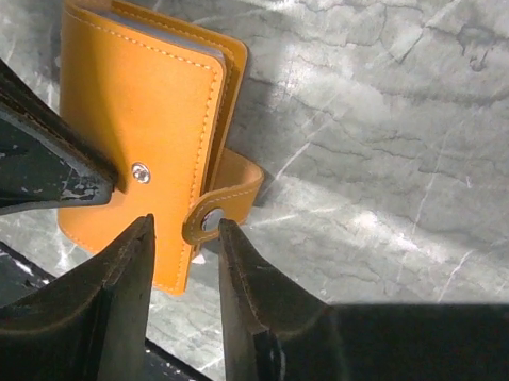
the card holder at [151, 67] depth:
15.0 cm.
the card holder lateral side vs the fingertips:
Left.
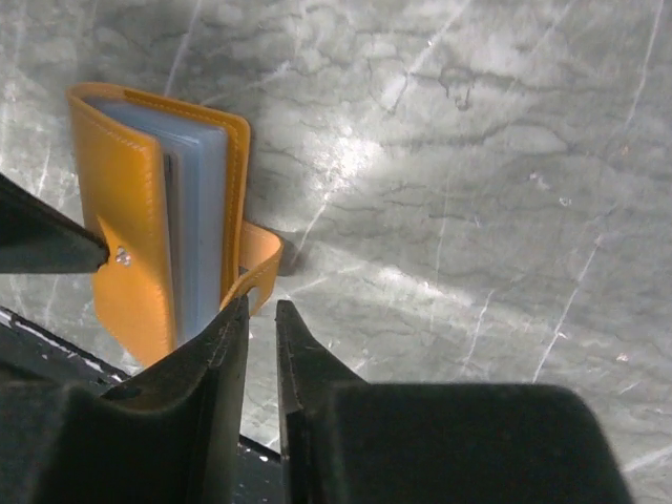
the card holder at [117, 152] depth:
14.6 cm.
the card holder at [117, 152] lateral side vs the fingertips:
Left.
